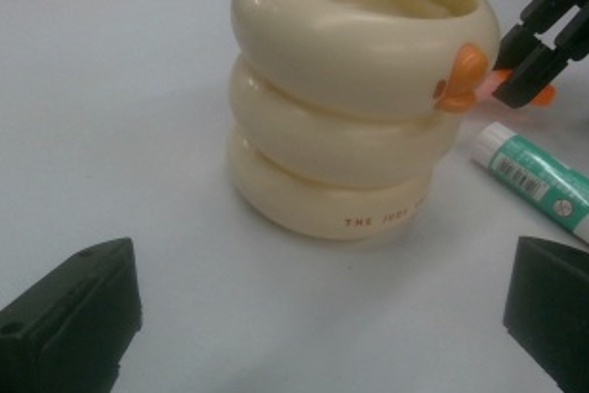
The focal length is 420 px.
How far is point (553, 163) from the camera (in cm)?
22.0
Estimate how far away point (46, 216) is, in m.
0.184
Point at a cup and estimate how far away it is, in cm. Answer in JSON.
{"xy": [355, 115], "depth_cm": 14.2}
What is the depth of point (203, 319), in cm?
16.1
